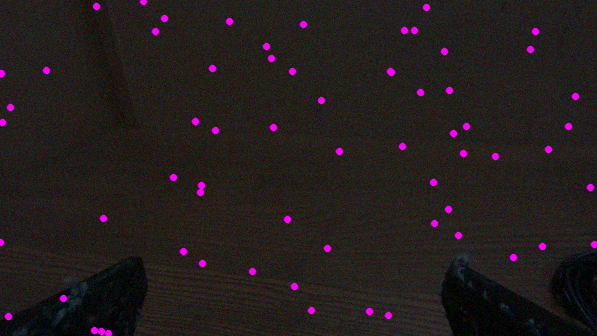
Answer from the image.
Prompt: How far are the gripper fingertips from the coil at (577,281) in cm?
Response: My estimate: 31.8 centimetres.

